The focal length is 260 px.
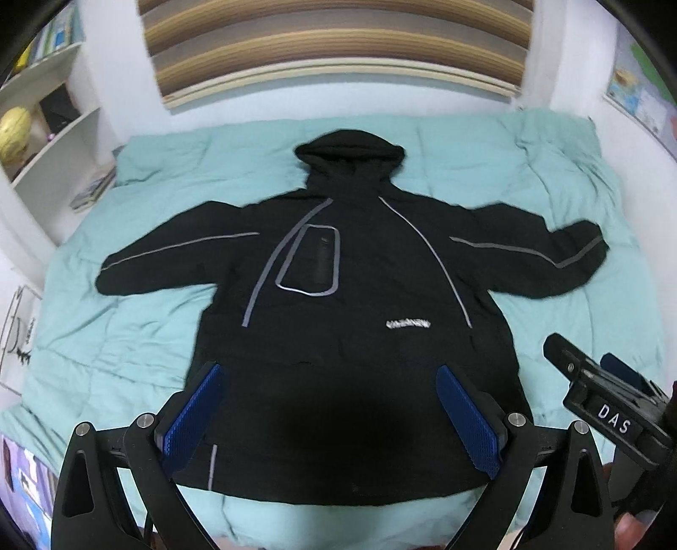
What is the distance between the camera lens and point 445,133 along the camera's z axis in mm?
686

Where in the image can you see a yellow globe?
(14,130)

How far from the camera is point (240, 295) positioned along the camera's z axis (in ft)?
1.449

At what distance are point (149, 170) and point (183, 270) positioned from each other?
637 mm

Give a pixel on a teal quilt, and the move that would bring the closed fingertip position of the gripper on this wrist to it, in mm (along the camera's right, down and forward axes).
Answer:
(126,329), offset (-448, 55, 296)

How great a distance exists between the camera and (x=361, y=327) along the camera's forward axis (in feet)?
1.364

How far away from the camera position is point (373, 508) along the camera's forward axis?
0.834 feet

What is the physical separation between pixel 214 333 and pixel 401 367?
300mm

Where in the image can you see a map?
(639,97)

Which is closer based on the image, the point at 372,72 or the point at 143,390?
the point at 143,390

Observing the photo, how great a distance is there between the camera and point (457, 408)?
8.7cm

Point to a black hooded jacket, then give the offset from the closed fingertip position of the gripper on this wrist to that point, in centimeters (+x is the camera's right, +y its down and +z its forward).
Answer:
(351, 296), offset (3.0, -2.0, 31.9)

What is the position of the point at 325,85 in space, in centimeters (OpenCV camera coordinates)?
(-3.0, -71.0, 71.1)

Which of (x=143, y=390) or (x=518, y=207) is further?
(x=518, y=207)

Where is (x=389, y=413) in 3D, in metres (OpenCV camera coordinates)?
(0.078, 0.176, 0.330)

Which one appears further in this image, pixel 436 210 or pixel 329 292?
pixel 436 210

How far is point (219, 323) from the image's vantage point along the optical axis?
401 millimetres

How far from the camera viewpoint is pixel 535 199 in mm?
523

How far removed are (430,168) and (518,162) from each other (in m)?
0.310

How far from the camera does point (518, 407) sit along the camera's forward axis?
0.309 metres

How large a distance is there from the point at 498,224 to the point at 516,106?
723mm
